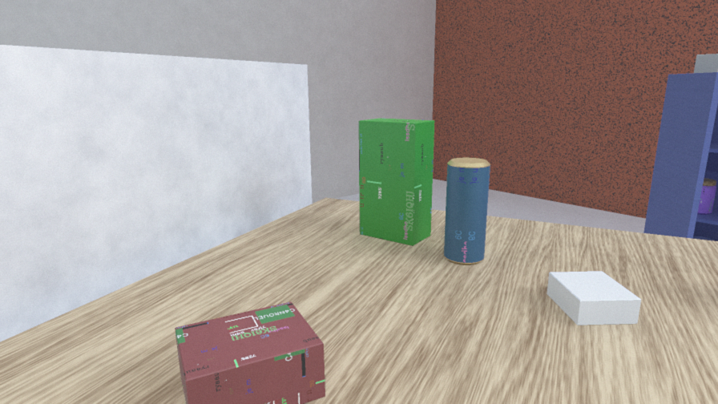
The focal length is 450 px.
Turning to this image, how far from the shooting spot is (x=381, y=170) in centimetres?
66.5

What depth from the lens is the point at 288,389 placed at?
1.069ft

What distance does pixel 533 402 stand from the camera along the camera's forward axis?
13.17 inches

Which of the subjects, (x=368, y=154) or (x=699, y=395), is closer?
(x=699, y=395)

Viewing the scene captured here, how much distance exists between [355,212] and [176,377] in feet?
1.67

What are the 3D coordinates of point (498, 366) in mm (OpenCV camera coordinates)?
(116, 137, 378)

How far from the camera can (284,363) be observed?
0.32 m

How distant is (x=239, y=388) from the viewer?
308 mm

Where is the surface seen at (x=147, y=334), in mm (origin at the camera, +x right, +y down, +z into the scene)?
(-201, 126, 431)

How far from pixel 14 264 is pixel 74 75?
0.21 metres

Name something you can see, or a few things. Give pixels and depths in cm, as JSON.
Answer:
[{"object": "can", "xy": [466, 210], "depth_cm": 56.7}, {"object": "box", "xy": [593, 298], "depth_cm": 43.7}]

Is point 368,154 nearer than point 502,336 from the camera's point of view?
No

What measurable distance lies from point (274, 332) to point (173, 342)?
13.2 centimetres

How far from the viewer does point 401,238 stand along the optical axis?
2.193ft

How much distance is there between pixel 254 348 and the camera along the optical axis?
1.064 ft

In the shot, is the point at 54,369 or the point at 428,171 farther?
the point at 428,171

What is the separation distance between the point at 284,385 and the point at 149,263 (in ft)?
1.23

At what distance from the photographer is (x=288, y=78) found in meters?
0.86
